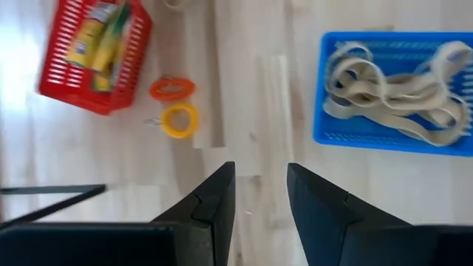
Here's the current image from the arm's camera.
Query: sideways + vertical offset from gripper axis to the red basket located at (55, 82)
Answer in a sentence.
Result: That's 26 centimetres left and 1 centimetre up.
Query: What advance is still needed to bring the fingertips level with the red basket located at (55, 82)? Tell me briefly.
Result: Approximately 23 centimetres.
